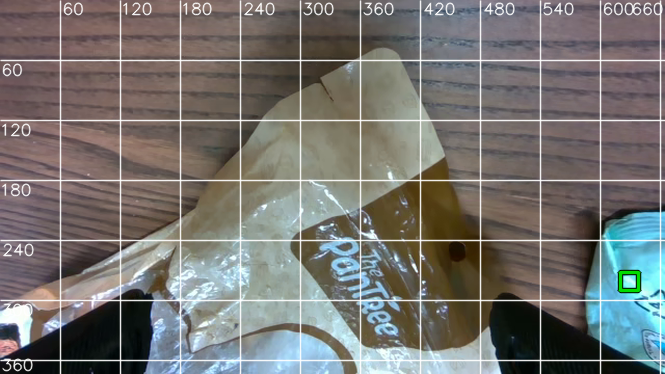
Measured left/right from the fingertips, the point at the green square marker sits 9.8 cm to the right.
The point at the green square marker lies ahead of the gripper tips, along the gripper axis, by 1.6 cm.
